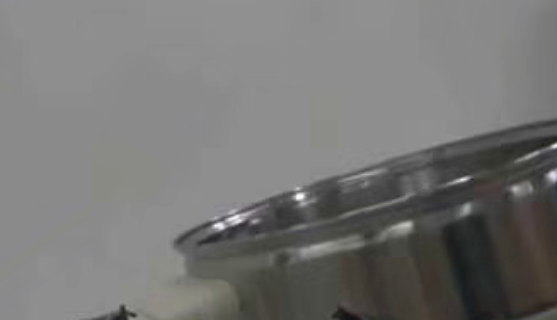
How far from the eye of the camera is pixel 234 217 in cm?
48.1

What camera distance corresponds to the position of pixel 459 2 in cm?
95.0

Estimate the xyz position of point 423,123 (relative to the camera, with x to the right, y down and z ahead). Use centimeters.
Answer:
(21.4, -5.3, 89.3)

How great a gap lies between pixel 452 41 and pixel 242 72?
0.37 metres

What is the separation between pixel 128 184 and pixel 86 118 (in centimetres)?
9.4

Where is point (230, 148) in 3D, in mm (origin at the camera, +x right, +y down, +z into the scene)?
(-65, -14, 741)

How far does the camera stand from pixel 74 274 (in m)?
0.63

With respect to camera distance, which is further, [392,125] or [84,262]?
[392,125]

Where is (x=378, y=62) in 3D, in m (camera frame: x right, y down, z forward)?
(0.144, -0.142, 0.867)

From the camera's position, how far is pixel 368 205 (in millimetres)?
538

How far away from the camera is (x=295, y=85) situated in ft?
2.62

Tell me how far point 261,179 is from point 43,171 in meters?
0.28

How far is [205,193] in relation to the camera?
717mm

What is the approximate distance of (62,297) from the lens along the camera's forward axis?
61.8cm

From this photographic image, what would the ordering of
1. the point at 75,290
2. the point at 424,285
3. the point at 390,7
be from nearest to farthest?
the point at 424,285 < the point at 75,290 < the point at 390,7

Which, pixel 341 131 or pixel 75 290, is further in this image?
pixel 341 131

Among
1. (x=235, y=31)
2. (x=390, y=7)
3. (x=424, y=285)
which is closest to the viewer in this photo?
(x=424, y=285)

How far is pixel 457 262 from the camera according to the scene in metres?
0.28

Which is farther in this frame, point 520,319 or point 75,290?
point 75,290

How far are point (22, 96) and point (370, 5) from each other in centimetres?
51.5

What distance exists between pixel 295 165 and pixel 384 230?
0.51m

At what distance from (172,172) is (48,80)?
0.18m

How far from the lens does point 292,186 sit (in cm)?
78.3
